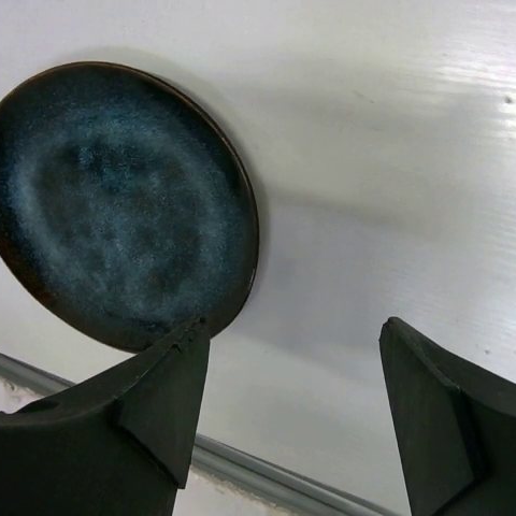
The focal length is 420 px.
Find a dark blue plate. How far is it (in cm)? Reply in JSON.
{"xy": [114, 196], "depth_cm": 24.6}
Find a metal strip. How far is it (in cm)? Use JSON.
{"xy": [292, 491], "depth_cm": 27.8}
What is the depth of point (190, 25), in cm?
21.0
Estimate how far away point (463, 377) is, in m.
0.090
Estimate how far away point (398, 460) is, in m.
0.244
